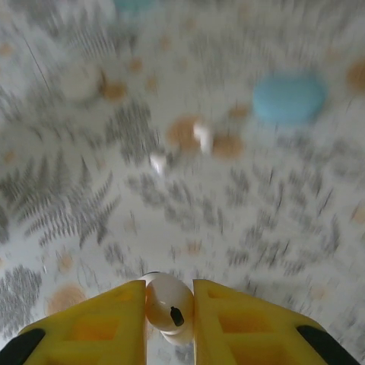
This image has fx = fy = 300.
- I want to know how far the surface at <146, 154> is from the camera. Use inches.
- The depth of the surface at <146, 154> is 11.6 inches.
- need distance the earbud at <167, 303> to the surface at <146, 154>
Use inches.
- The distance of the earbud at <167, 303> from the surface at <146, 154> is about 8.8 inches.
- What depth would a depth sensor at the camera report for the earbud at <167, 303> in inches?
- In camera coordinates, the earbud at <167, 303> has a depth of 3.2 inches.
- From the camera, how far is the surface at <319, 259> in inches?
- In this image, the depth of the surface at <319, 259> is roughly 8.9 inches.
- So how far away from us is the surface at <208, 222> in this picture in inches?
- Seen from the camera, the surface at <208, 222> lies at a depth of 10.0 inches.
